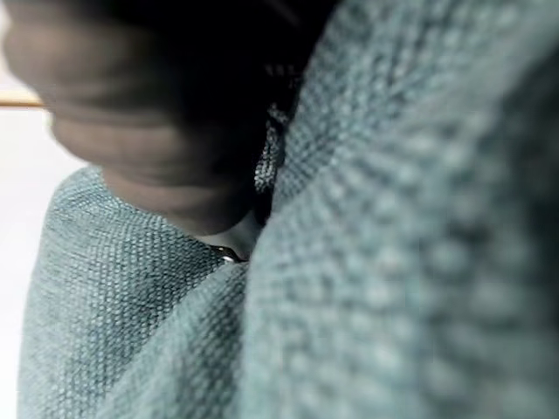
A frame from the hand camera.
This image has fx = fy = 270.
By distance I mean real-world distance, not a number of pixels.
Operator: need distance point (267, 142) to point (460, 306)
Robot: 2.4 in.
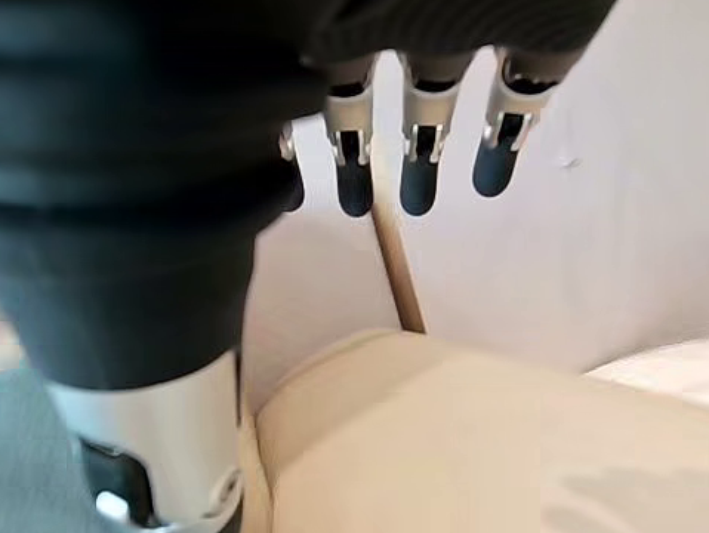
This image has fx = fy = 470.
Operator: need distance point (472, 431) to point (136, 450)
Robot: 9.6 in.
